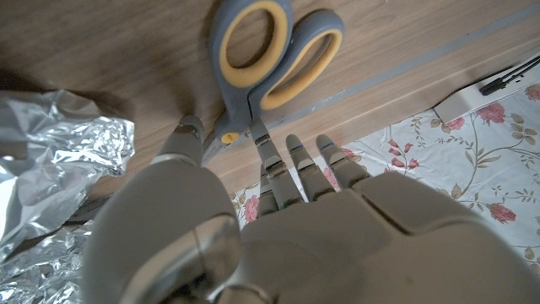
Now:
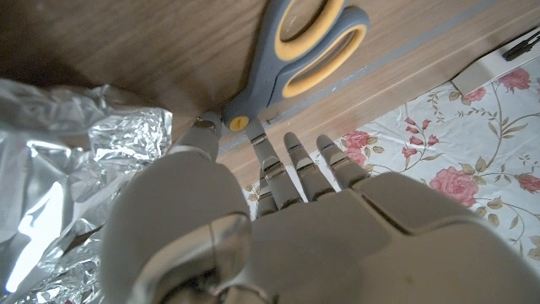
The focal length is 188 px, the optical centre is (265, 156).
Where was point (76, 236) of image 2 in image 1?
[24, 240]
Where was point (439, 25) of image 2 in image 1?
[415, 58]
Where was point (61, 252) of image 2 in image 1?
[4, 255]
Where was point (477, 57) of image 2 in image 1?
[458, 89]
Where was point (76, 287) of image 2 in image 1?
[31, 290]
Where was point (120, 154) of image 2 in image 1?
[82, 157]
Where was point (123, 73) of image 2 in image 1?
[80, 80]
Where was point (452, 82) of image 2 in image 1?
[434, 109]
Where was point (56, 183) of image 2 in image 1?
[3, 185]
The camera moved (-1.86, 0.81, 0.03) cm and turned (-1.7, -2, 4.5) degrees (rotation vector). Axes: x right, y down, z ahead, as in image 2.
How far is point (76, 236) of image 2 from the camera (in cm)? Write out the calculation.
Match in image 1: (24, 240)
Lens distortion: small, but non-square pixels can throw off triangulation
Depth by eye ≈ 13.2 cm
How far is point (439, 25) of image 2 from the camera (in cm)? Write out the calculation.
Match in image 1: (415, 58)
Lens distortion: small, but non-square pixels can throw off triangulation
Depth by eye ≈ 19.0 cm
